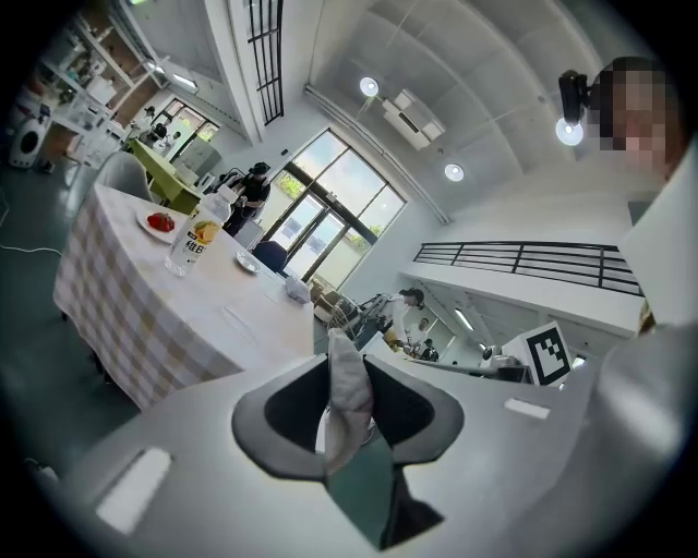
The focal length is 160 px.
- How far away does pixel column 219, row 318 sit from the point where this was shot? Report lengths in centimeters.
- about 25.2 centimeters
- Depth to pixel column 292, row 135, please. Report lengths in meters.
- about 3.588 meters
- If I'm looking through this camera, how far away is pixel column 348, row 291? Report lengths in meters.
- about 4.691 meters
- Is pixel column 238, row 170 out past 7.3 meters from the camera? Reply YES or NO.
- NO
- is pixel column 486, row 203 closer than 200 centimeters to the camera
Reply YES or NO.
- NO
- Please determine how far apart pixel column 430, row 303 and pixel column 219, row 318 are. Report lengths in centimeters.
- about 590.5 centimeters
